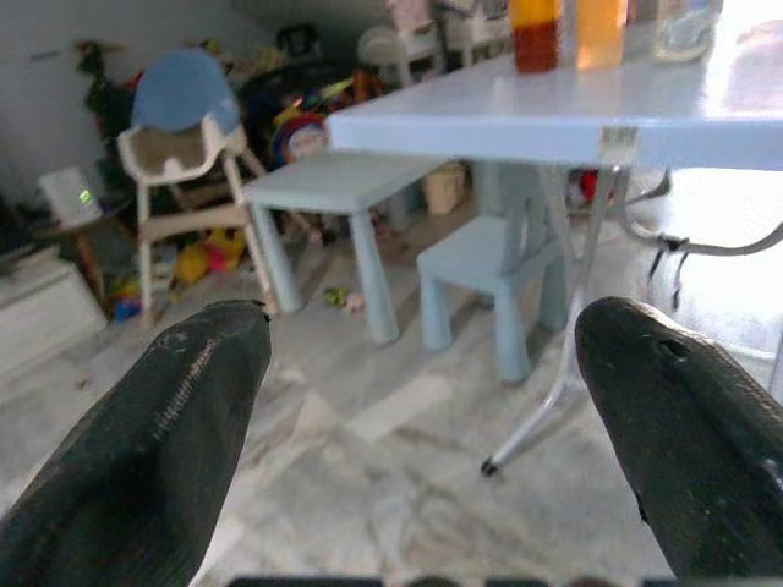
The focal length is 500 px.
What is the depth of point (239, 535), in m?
0.971
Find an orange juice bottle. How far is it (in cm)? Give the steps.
Position in the image: (542, 43)
Edge pixels: (514, 36), (557, 36)
Apparent size = 557 - 514 = 43 px
True size ≈ 5.5 cm
Distance = focal length * true size / apparent size = 500 * 5.5 / 43 = 64.0 cm
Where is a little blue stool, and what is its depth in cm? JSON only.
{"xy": [485, 268], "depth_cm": 116.5}
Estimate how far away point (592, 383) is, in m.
0.103
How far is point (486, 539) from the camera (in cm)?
88.3
